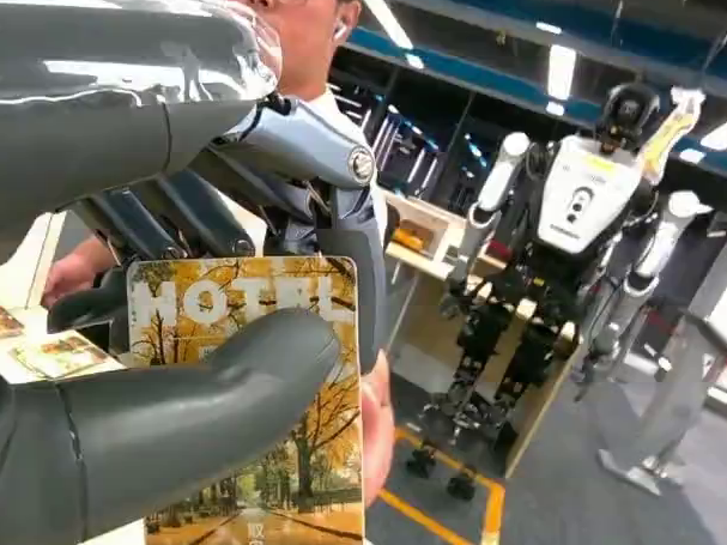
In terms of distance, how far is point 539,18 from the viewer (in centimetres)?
397.5

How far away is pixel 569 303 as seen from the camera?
191.2 cm

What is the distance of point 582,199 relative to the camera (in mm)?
1773

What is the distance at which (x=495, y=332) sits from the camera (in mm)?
2026

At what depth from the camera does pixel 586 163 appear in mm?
1771

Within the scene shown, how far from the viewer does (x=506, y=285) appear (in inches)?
76.94

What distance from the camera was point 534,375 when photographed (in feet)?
6.437

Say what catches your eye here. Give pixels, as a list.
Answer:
- card (333, 429)

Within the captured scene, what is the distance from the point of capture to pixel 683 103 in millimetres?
1673
